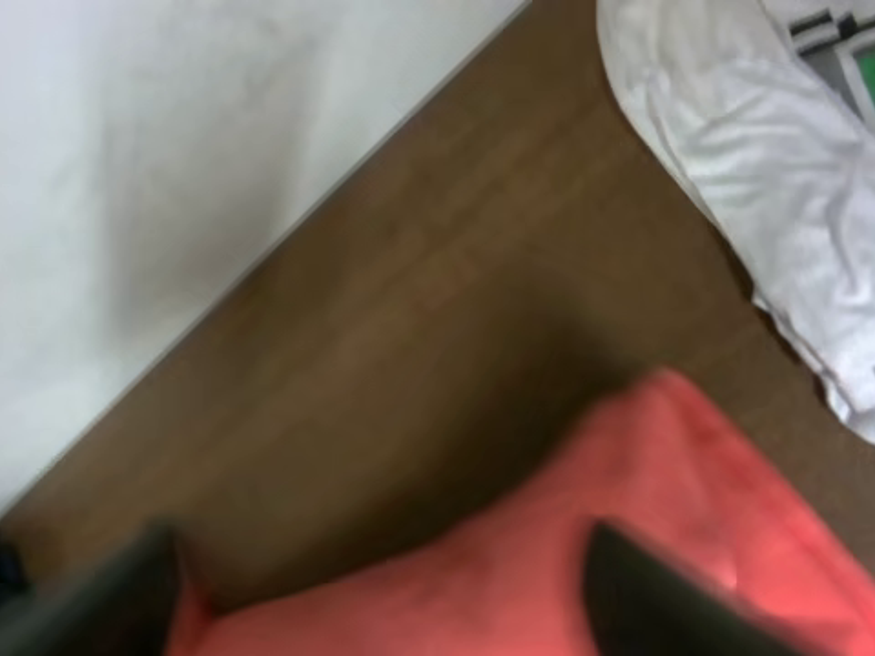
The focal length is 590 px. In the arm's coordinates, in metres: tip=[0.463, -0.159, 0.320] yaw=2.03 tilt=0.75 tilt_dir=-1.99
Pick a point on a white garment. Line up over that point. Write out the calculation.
White garment: pixel (850, 243)
Spot straight below the gripper: (646, 438)
Gap right in the image ~ 0.110 m
Gap up in the image ~ 0.109 m
Image right, in the arm's axes = (cos(yaw), sin(yaw)) = (cos(2.03), sin(2.03)) = (-0.443, 0.896)
Image up, in the arm's axes = (-sin(yaw), cos(yaw)) = (-0.896, -0.443)
Move = gap right * image right + gap up * image up = 0.110 * (-0.443, 0.896) + 0.109 * (-0.896, -0.443) = (-0.146, 0.050) m
Goal = tip + move = (0.463, -0.159) + (-0.146, 0.050) = (0.317, -0.109) m
Length of the move = sqrt((-0.146)**2 + 0.050**2) = 0.154 m
Lined up before moving (within 0.02 m)? 0.154 >= 0.02, so no
